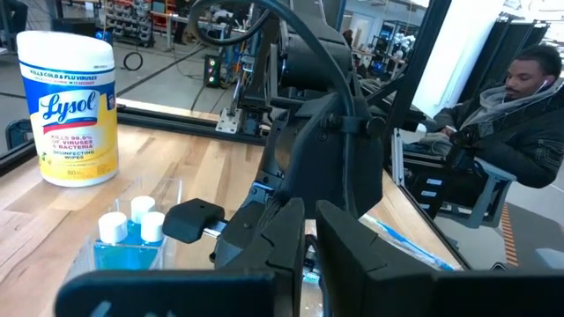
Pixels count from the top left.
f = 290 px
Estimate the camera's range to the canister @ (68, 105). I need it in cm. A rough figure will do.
Roughly 38 cm from the viewpoint.

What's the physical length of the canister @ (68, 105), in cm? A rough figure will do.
I'd say 22 cm.

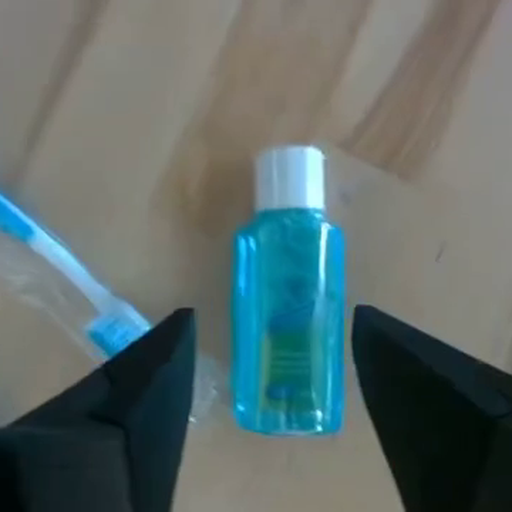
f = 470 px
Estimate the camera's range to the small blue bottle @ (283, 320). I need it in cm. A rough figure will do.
Roughly 13 cm from the viewpoint.

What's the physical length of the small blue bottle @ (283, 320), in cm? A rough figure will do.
I'd say 8 cm.

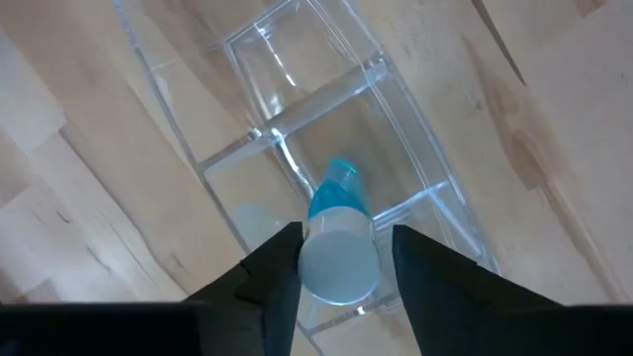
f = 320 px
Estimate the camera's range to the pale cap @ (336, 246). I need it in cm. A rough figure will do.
Roughly 9 cm from the viewpoint.

